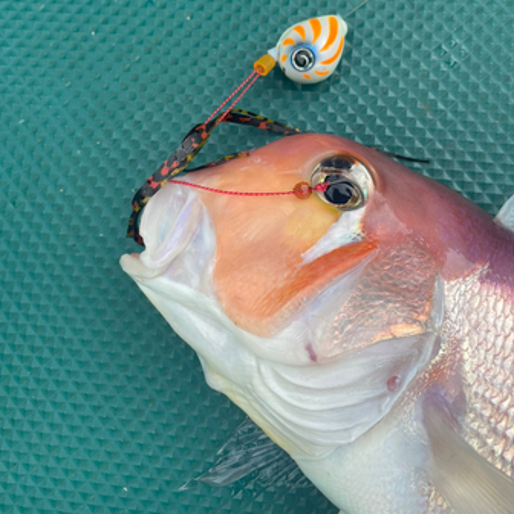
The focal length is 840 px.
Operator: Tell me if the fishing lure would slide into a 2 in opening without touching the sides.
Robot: yes
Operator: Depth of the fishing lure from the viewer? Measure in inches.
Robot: 13.8 in
